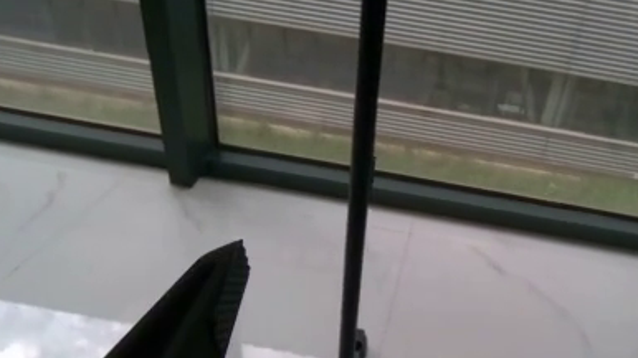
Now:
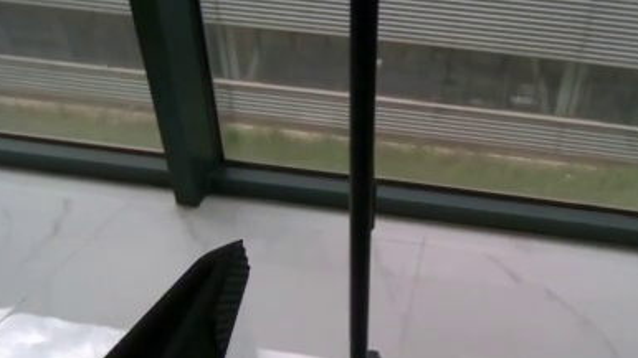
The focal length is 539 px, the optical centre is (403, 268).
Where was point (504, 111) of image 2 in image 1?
[492, 118]
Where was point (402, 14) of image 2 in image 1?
[397, 16]
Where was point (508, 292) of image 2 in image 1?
[490, 284]
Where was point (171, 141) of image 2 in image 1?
[168, 123]
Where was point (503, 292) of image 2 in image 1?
[486, 283]
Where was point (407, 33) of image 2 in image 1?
[400, 36]
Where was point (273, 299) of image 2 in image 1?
[264, 279]
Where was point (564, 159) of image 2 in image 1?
[548, 161]
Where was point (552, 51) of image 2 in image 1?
[542, 57]
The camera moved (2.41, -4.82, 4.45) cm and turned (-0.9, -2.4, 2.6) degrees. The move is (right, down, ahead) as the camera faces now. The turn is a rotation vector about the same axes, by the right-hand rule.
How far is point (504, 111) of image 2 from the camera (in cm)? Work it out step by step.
In image 1: (492, 118)
Lens distortion: small
Corrected for the turn = (492, 118) rotated by (0.9, 2.4, -2.6) degrees = (509, 103)
Parallax in y = 103 - 111 = -8 px, too small to triangulate
Depth ≈ 129.8 cm
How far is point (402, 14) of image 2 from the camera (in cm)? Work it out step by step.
In image 1: (397, 16)
Lens distortion: small
Corrected for the turn = (397, 16) rotated by (0.9, 2.4, -2.6) degrees = (408, 6)
Parallax in y = 6 - 14 = -8 px, too small to triangulate
Depth ≈ 120.4 cm
